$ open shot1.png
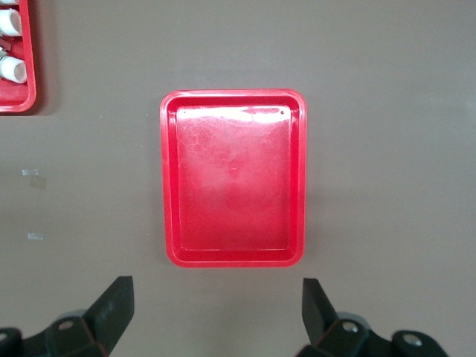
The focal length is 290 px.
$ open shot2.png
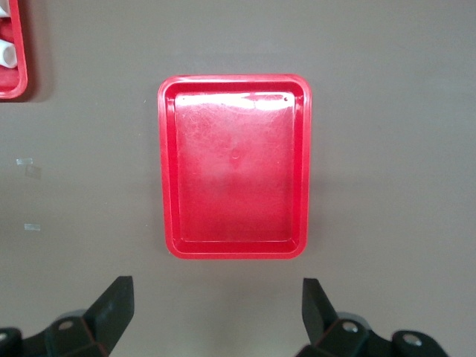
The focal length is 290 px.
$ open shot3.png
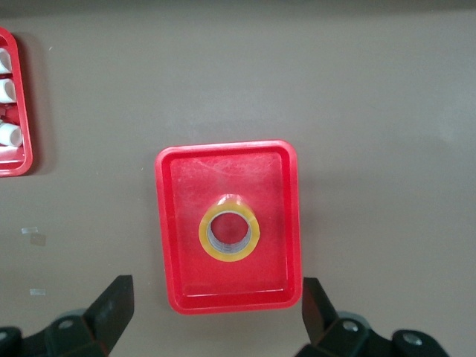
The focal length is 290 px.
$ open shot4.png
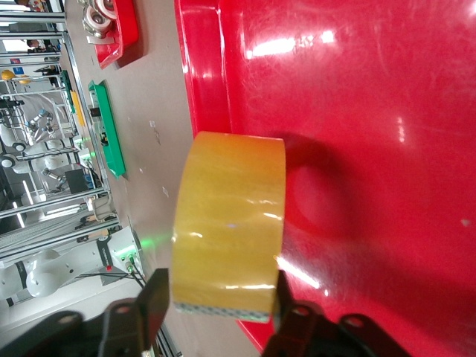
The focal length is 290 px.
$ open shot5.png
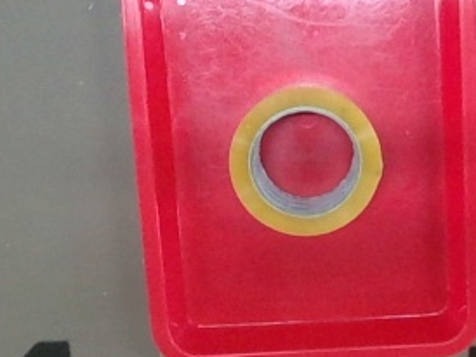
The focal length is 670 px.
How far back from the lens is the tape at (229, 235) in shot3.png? 580 mm
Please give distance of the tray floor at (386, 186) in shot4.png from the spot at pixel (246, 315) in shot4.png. 91 mm
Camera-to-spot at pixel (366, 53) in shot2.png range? 505 mm
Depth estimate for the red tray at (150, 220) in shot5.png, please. 536 mm
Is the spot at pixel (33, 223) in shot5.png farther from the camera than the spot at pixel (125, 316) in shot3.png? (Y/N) Y
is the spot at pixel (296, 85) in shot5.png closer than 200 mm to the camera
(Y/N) N
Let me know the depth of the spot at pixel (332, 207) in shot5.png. 501 mm
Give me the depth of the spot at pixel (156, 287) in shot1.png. 594 mm
